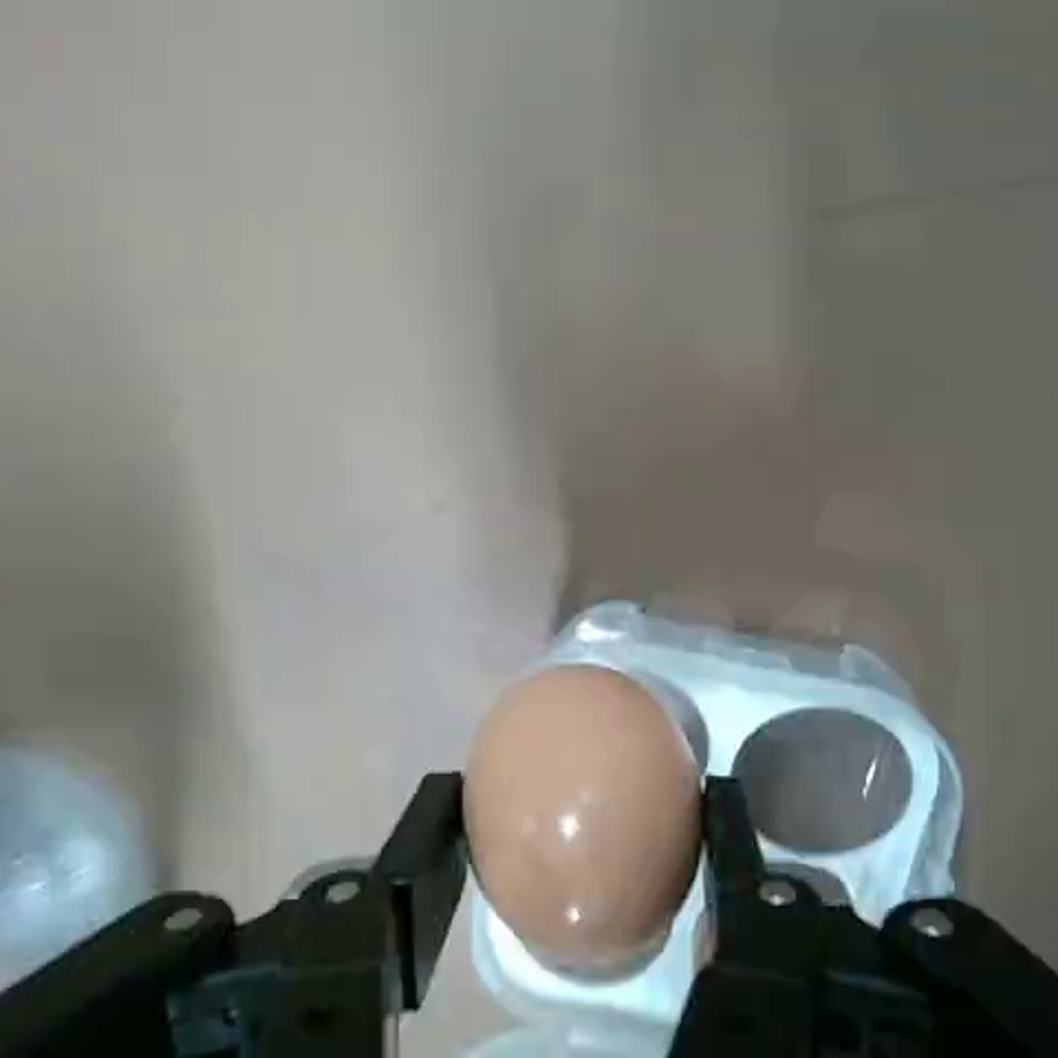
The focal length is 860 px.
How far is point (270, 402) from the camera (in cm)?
21.8
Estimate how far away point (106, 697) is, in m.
0.243
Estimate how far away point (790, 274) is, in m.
0.197
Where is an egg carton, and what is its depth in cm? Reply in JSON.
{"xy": [728, 684], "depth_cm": 19.5}
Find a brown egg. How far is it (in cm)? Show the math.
Location: (580, 770)
Edges: (580, 666), (580, 973)
Size in the image = 973 - 666 = 307 px
True size ≈ 4.9 cm
Depth = focal length * true size / size in the image = 860 * 4.9 / 307 = 13.7 cm
